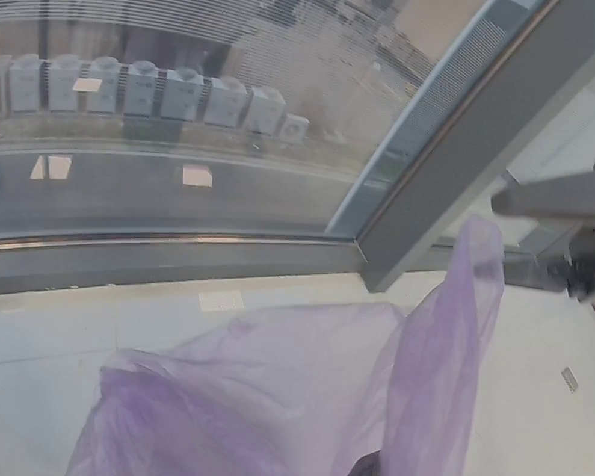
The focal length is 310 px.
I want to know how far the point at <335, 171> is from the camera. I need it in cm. 70.4
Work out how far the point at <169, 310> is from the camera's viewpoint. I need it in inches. 24.7
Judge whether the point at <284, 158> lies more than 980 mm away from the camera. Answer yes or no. No
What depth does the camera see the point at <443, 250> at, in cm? 114.0
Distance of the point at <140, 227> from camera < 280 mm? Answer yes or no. No
